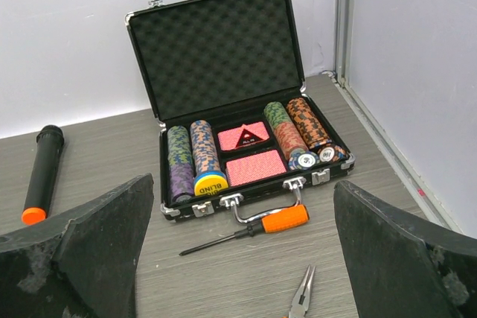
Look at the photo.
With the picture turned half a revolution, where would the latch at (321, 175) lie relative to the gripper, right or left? left
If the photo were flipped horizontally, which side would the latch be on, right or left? left
